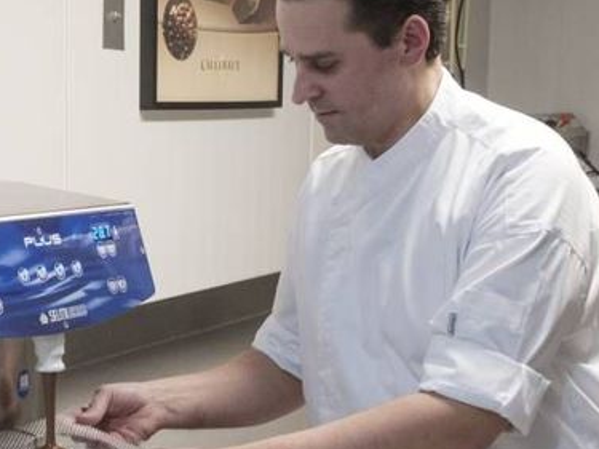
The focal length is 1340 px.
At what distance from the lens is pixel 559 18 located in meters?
4.25

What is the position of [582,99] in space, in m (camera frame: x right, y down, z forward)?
(0.87, -0.38, 4.25)

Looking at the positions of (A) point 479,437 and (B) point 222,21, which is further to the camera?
(B) point 222,21

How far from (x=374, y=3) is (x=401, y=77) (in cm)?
11

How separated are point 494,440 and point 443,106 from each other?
39cm

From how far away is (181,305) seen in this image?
9.05 ft

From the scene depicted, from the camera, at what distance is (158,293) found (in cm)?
258

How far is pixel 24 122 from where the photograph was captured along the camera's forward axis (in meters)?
2.17

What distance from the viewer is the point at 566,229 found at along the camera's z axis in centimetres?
145

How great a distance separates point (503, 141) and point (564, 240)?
0.14 m

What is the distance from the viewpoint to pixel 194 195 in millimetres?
2693

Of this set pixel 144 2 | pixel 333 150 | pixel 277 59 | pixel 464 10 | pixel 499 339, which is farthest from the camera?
pixel 464 10

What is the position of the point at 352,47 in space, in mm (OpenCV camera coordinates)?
(56, -193, 1480)

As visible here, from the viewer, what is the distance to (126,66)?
8.04 feet

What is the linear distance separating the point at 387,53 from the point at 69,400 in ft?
3.11

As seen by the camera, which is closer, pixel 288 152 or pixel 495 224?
pixel 495 224

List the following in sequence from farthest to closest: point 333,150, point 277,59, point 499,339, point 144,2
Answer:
point 277,59 → point 144,2 → point 333,150 → point 499,339

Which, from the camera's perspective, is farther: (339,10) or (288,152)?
(288,152)

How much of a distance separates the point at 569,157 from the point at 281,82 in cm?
152

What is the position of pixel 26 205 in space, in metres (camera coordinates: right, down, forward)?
(-0.27, -0.02, 1.29)

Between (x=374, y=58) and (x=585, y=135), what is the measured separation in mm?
2799

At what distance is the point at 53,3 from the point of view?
223cm

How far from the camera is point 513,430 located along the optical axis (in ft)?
4.82
